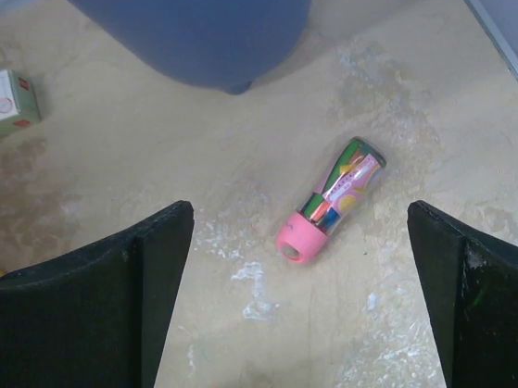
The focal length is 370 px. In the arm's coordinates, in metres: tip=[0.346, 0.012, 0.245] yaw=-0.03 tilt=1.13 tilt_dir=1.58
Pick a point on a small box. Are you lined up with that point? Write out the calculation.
Small box: at (19, 112)
Where the gripper would land if lowered straight down: (321, 236)
Error right in the image ~ -0.323 m
Error up in the image ~ 0.132 m
Image right, in the arm's axes = (cos(yaw), sin(yaw)) = (cos(-0.03), sin(-0.03)) = (1.000, -0.030)
Image up, in the arm's axes = (-sin(yaw), cos(yaw)) = (0.030, 1.000)
Move = error right * image right + error up * image up = -0.323 * (1.000, -0.030) + 0.132 * (0.030, 1.000) = (-0.319, 0.142) m
Goal = tip + move = (0.346, 0.012) + (-0.319, 0.142) = (0.027, 0.154) m
Length of the move = sqrt((-0.319)**2 + 0.142**2) = 0.349 m
Lined up (within 0.02 m)? 0.349 >= 0.02, so no
